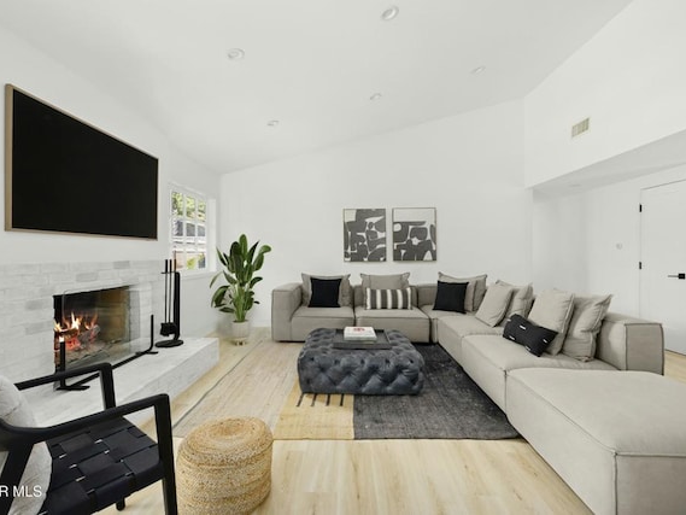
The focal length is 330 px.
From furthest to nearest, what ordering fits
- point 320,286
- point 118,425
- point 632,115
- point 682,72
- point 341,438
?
point 320,286
point 632,115
point 682,72
point 341,438
point 118,425

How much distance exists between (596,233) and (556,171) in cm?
155

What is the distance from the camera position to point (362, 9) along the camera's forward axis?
237cm

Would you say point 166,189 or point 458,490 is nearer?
point 458,490

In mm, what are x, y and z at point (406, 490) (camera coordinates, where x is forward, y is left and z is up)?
(1633, -313, -1143)

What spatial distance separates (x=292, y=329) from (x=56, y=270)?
99.2 inches

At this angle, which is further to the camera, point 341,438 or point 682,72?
point 682,72

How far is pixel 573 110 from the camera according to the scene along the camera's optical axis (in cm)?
396

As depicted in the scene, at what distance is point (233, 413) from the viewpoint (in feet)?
7.88

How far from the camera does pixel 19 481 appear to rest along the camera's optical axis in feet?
2.96

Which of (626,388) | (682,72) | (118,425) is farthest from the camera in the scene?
(682,72)

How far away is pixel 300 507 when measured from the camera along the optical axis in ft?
5.01

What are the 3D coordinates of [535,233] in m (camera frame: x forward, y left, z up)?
(5.97, -3.45, 0.43)

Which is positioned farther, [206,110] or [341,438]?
[206,110]

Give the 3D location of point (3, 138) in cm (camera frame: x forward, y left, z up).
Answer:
(185, 191, 67)

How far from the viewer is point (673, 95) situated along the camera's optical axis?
8.95 ft

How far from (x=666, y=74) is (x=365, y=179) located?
133 inches

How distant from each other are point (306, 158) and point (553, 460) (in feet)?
15.3

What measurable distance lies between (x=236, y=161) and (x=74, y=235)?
9.07 ft

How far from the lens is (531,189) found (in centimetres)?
508

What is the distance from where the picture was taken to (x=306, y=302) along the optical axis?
4.70m

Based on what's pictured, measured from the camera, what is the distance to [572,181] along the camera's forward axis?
14.9 ft

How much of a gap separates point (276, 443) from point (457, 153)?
4.68 meters
